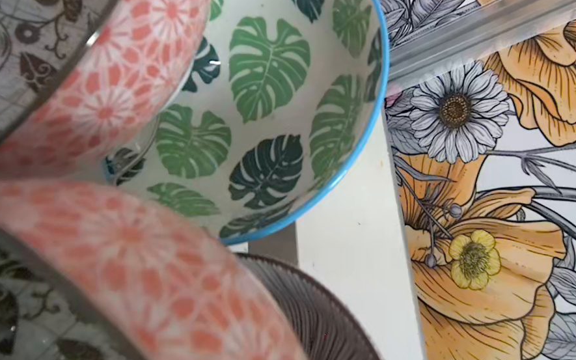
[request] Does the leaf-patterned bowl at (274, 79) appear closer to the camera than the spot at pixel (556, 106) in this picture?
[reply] Yes
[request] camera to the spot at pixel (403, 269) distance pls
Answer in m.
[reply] Approximately 0.437 m.
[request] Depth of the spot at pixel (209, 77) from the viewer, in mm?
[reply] It's roughly 215 mm from the lens.
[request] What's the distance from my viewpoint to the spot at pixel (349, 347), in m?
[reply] Depth: 0.123 m.
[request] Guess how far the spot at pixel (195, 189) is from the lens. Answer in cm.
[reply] Somewhere near 19.3 cm.
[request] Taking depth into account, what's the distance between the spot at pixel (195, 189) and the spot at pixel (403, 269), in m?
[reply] Estimated: 0.300 m.
